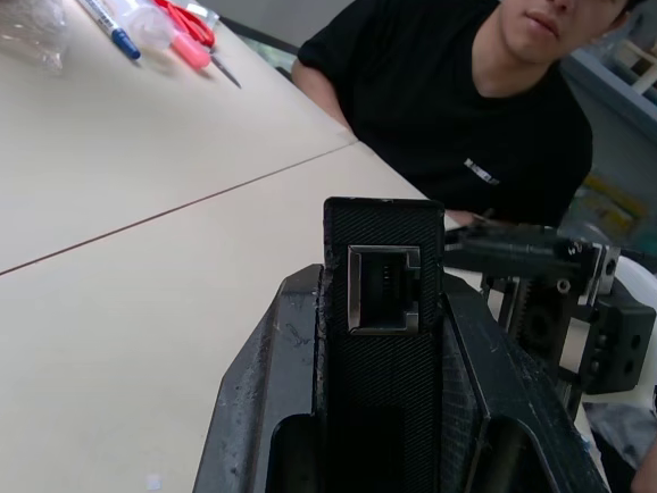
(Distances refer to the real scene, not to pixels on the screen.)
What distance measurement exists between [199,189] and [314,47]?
576 millimetres

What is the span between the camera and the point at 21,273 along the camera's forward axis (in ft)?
0.618

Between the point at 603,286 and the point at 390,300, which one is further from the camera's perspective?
the point at 603,286

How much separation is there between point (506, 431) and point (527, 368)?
0.46 inches

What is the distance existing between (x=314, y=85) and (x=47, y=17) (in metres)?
0.517

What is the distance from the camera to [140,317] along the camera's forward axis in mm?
208

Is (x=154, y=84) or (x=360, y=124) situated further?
(x=360, y=124)

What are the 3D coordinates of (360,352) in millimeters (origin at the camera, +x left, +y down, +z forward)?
(-6, 18, 78)

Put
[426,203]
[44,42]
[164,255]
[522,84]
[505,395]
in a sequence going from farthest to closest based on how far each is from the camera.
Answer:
1. [522,84]
2. [44,42]
3. [164,255]
4. [426,203]
5. [505,395]

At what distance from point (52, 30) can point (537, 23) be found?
0.608 m

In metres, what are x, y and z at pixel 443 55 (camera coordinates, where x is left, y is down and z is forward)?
(-0.195, -0.325, 0.759)

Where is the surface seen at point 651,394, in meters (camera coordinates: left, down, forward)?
(-0.119, 0.055, 0.164)

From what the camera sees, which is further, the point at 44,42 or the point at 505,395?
the point at 44,42

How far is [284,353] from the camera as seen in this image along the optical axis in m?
0.067

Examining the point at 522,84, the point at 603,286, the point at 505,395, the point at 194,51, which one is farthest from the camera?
the point at 522,84

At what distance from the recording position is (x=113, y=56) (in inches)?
14.96

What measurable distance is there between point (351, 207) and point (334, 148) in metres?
0.501

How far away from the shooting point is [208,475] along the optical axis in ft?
0.185

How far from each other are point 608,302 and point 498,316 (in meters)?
0.037

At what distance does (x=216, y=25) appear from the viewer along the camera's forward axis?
0.603 meters

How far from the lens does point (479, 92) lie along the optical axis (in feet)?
2.485

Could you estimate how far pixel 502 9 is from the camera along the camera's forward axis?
686mm

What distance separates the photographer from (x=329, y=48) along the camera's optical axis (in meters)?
0.779
